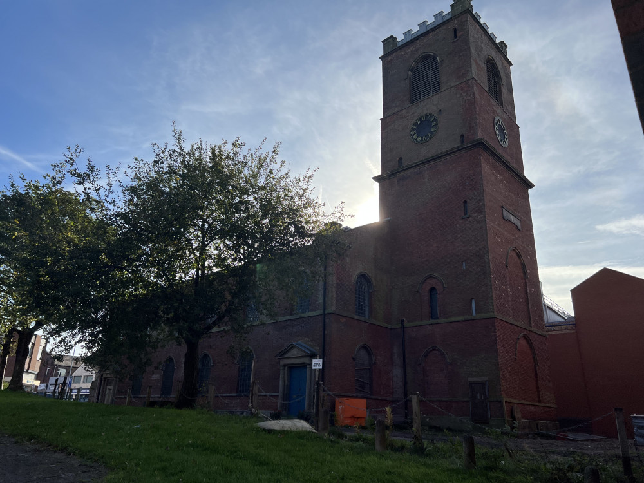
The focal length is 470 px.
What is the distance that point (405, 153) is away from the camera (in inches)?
1125

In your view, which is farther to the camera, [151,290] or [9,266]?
[9,266]

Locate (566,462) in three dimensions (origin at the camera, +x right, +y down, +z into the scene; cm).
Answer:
(505, 457, 964)

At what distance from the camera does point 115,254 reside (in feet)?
55.5

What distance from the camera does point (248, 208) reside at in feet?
60.3

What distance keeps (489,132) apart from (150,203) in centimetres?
1937

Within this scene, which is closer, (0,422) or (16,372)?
(0,422)

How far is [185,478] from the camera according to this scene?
26.3ft

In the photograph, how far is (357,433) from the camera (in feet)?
44.0

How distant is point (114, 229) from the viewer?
693 inches

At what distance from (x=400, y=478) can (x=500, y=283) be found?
1687 cm

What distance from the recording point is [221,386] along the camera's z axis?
27.6 meters

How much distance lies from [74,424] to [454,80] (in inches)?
1004

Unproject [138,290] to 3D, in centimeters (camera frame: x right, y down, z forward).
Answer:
(-690, 183, 1758)

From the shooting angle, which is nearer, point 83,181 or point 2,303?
point 83,181

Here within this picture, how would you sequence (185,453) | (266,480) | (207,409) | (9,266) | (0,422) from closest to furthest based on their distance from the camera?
1. (266,480)
2. (185,453)
3. (0,422)
4. (207,409)
5. (9,266)

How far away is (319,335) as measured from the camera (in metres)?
22.7

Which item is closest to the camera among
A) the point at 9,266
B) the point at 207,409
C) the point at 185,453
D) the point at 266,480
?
the point at 266,480

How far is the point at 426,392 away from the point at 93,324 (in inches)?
617

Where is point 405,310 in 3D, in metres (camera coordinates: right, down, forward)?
(4.59, 3.77, 25.66)

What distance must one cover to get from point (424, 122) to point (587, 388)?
692 inches

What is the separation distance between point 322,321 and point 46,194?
18087 millimetres

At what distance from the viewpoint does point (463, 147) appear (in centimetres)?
2562
